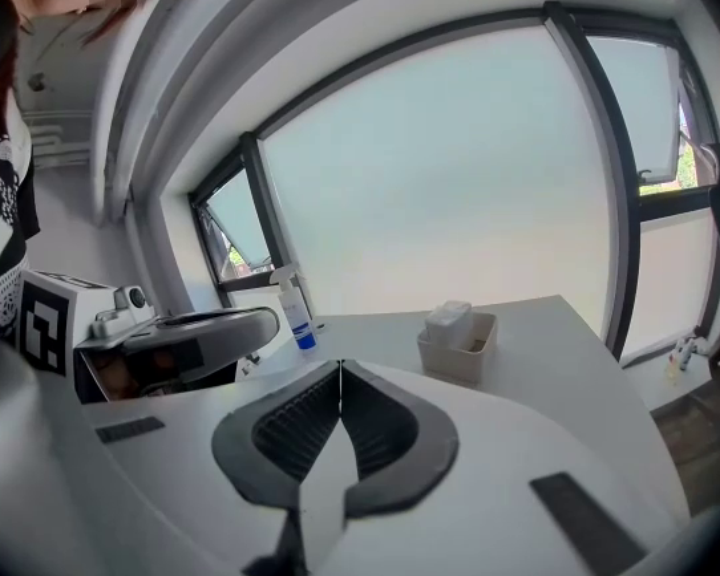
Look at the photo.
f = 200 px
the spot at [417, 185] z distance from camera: 74 centimeters
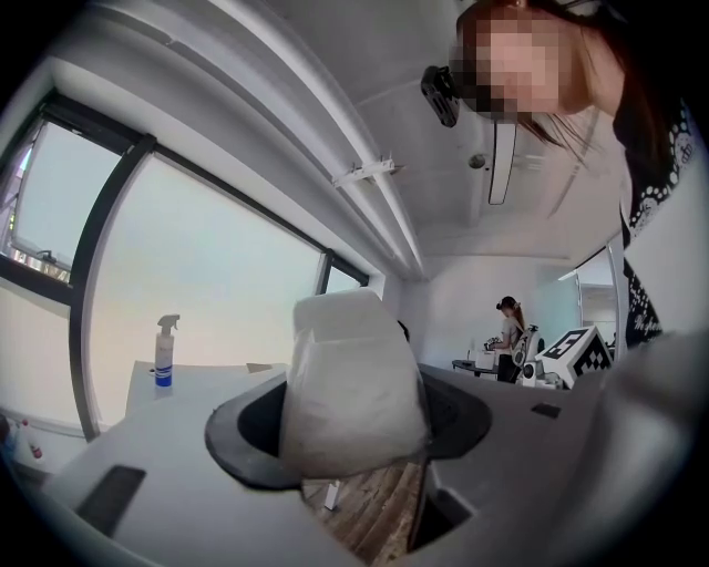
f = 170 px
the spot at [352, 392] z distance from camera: 7 centimeters
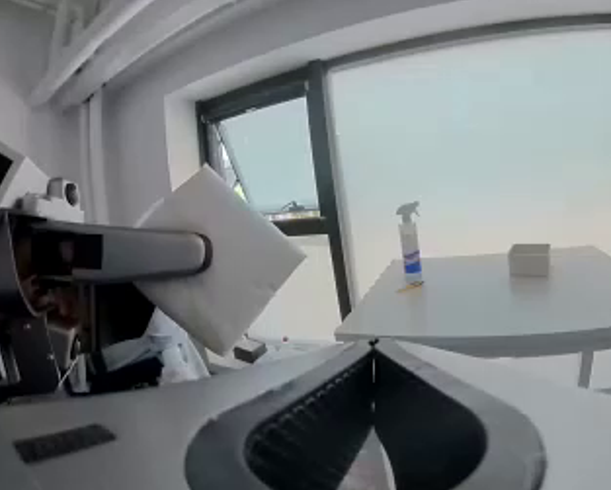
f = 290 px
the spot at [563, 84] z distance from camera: 86 centimeters
